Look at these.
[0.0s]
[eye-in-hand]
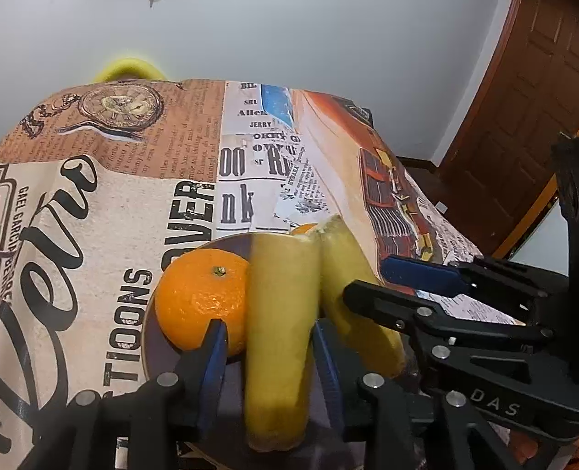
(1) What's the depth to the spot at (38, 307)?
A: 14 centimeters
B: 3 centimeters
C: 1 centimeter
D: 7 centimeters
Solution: A
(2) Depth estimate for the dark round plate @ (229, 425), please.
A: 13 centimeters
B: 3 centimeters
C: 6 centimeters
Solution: A
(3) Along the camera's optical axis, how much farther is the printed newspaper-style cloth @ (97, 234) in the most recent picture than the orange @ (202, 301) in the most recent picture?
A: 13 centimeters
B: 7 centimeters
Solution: B
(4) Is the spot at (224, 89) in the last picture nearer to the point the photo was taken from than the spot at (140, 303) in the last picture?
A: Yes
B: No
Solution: B
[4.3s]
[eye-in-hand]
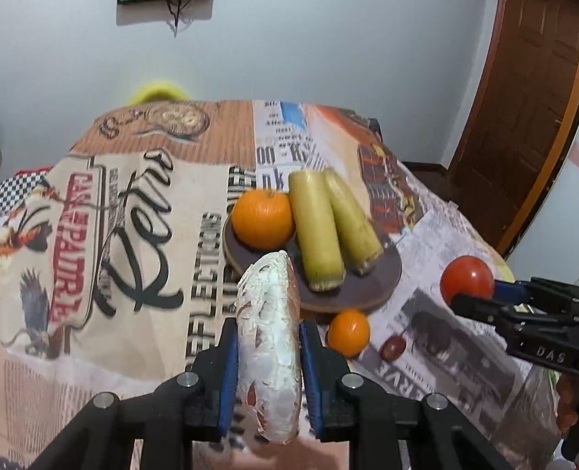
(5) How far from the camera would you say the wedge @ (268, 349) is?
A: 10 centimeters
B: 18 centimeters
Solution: A
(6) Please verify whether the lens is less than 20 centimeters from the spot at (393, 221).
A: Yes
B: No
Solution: B
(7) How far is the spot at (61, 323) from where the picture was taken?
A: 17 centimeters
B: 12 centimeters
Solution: A
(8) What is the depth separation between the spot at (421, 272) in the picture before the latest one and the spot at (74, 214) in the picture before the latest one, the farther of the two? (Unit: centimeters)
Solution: 4 centimeters.
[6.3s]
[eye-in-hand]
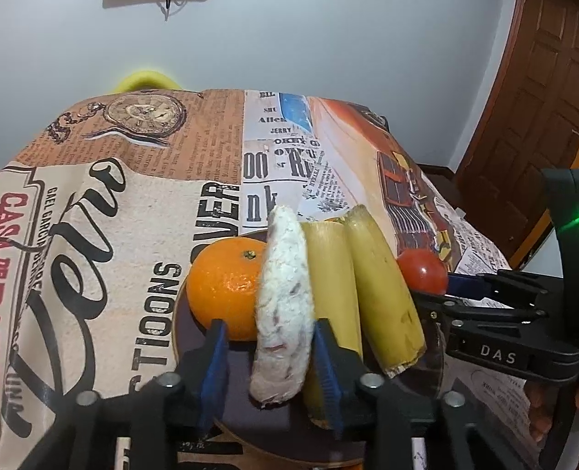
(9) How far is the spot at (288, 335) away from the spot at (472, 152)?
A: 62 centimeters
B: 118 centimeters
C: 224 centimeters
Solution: C
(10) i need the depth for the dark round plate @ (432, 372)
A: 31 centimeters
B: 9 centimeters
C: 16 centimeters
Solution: C
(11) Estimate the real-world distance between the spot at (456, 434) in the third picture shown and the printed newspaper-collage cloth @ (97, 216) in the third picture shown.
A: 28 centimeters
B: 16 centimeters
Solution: A
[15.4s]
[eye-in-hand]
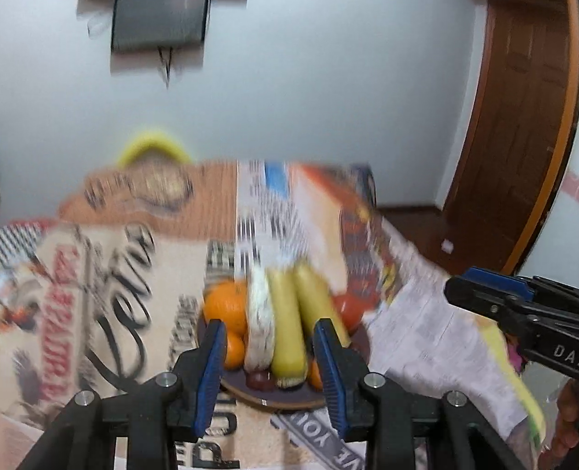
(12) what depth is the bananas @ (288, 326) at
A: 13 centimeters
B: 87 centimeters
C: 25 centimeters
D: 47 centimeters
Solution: C
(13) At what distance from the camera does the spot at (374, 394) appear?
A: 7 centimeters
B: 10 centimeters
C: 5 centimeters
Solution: A
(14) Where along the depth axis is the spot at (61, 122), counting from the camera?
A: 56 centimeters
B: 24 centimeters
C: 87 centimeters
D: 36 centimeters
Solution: C
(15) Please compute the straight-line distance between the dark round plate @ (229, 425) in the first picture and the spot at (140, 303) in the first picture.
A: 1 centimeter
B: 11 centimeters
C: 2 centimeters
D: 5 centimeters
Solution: B
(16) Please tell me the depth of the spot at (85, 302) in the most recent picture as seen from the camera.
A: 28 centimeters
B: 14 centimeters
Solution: A
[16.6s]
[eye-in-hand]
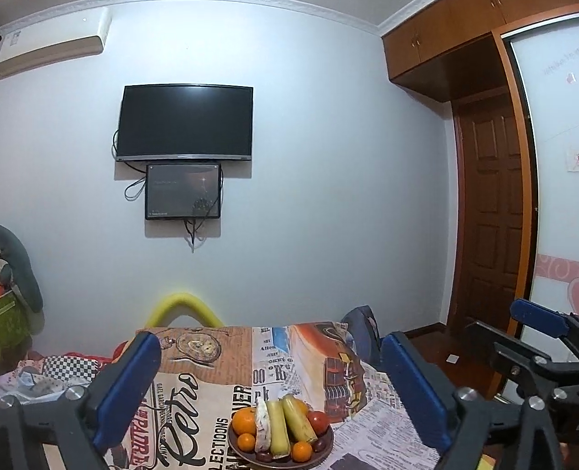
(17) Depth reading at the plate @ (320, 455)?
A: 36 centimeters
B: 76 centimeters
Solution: A
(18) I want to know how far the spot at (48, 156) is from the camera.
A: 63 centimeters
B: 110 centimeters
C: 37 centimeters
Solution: B
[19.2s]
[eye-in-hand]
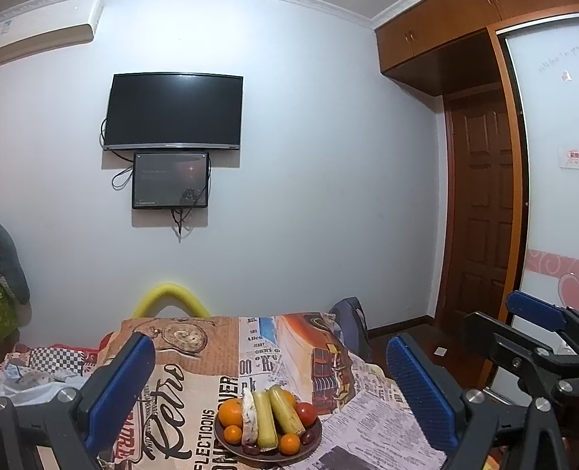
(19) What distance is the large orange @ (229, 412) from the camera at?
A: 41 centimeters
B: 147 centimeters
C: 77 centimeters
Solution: A
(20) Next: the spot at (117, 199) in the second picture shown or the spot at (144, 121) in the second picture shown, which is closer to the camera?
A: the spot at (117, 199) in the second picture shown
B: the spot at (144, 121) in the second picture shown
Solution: A
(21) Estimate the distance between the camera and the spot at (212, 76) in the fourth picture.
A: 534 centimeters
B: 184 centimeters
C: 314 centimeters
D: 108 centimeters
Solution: D
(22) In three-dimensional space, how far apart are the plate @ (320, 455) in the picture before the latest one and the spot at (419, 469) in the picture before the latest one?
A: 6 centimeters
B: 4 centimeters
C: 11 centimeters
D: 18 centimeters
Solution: D
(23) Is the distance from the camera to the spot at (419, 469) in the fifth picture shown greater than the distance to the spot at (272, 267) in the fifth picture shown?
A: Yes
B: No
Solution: B
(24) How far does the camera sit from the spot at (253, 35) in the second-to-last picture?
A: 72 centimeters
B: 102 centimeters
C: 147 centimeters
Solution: C
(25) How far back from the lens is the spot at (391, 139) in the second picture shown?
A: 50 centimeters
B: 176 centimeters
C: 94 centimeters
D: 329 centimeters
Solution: B
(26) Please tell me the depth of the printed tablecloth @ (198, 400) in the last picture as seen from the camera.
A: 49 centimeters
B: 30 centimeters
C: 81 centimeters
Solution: A
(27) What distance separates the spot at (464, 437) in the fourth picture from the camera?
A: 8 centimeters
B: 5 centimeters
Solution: B
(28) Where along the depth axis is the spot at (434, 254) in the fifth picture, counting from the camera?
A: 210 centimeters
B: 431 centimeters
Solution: A
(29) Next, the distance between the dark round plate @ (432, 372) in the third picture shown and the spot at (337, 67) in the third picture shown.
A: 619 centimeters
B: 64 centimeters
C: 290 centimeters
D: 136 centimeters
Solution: D
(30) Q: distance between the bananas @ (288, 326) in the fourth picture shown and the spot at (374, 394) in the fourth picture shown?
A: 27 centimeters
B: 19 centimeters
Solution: B
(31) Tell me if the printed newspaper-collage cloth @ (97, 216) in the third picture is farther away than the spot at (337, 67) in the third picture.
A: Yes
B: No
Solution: B
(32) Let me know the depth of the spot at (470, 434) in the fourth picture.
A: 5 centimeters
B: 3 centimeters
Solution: A
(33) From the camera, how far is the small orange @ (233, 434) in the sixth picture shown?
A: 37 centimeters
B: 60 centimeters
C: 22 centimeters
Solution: A
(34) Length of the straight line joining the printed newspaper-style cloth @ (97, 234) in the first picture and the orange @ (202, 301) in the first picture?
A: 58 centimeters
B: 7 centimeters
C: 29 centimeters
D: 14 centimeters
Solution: D
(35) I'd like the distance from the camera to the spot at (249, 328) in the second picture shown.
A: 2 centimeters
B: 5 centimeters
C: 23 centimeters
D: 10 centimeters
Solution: D
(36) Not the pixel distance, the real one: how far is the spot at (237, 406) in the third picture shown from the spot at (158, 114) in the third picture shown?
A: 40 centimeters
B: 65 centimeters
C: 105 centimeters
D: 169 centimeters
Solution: A
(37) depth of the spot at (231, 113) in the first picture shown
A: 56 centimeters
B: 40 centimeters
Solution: B
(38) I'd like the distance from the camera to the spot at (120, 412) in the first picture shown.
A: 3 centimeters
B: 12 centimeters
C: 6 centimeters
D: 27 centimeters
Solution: C
